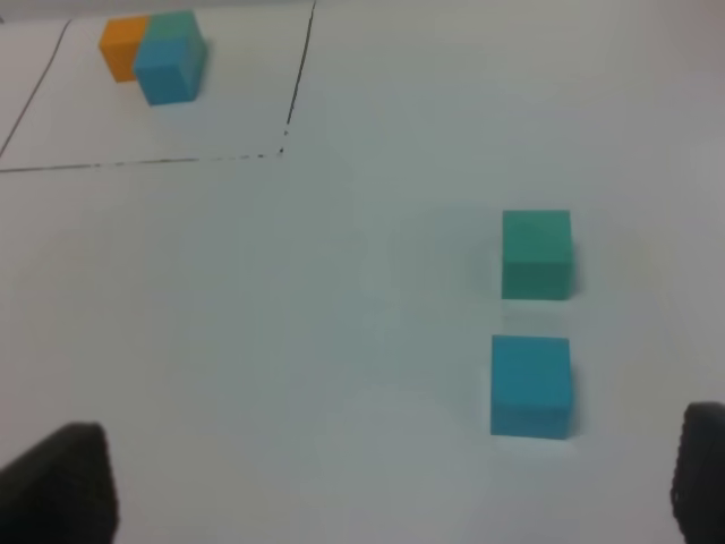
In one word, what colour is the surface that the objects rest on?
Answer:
White
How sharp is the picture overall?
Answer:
Slightly soft and blurry
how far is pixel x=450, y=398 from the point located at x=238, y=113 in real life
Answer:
0.323 m
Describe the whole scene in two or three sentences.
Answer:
Several small, plain coloured cubes sit on a pale surface marked with thin black lines. A green cube and a blue cube stand apart on the right, while an orange, a green and a blue cube are clustered at the upper left. Dark, blurry gripper tips show at the lower left and right edges.
